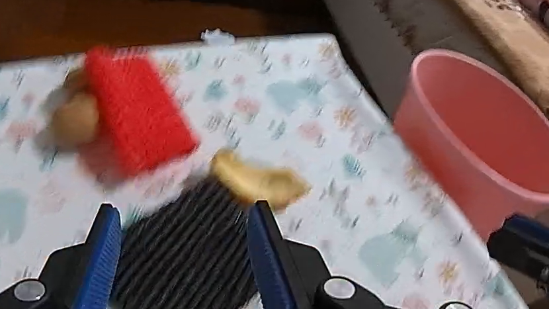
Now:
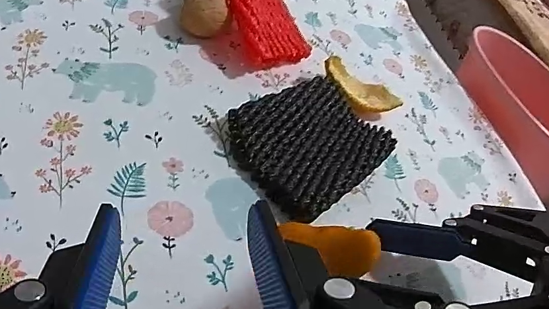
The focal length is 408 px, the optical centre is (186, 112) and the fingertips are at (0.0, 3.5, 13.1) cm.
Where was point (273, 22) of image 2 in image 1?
[152, 117]
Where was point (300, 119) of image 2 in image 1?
[175, 241]
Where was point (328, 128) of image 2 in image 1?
[209, 246]
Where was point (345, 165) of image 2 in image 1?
[224, 292]
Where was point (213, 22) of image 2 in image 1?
[82, 133]
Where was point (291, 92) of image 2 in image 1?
[165, 211]
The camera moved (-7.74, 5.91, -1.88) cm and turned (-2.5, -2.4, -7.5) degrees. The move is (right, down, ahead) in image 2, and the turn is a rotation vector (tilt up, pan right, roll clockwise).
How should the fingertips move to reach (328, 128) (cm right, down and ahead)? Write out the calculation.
Match in image 1: (209, 246)
Lens distortion: small
Corrected for the turn = (209, 246) rotated by (2.5, 2.4, 7.5) degrees = (209, 230)
Parallax in x = 209 - 328 = -119 px
Pixels from centre = 209 - 186 = 23 px
Depth = (focal length * move right - pixels from centre * move ahead) / parallax = (408 * (-7.74) - 23 * (-1.88)) / (-119) = (-3157.92 - (-43.24)) / (-119) = -3114.68 / (-119) = 26.2 cm
Right of the camera ≈ 9.5 cm
Down from the camera ≈ 1.1 cm
From the fingertips = (right, down, depth) - fingertips = (9.5, 1.1, 26.2) - (0.0, 3.5, 13.1) = (9.5, -2.4, 13.1) cm
Between the fingers? no
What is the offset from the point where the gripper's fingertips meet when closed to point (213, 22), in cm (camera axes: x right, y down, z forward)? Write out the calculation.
Match in image 1: (82, 133)
Lens distortion: small
Corrected for the turn = (82, 133) rotated by (2.5, 2.4, 7.5) degrees = (99, 103)
Parallax in x = 99 - 213 = -114 px
Pixels from centre = 99 - 186 = -87 px
Depth = (focal length * move right - pixels from centre * move ahead) / parallax = (408 * (-7.74) - (-87) * (-1.88)) / (-114) = (-3157.92 - 163.56) / (-114) = -3321.48 / (-114) = 29.1 cm
Right of the camera ≈ 2.0 cm
Down from the camera ≈ -6.6 cm
From the fingertips = (right, down, depth) - fingertips = (2.0, -6.6, 29.1) - (0.0, 3.5, 13.1) = (2.0, -10.1, 16.0) cm
Between the fingers? no
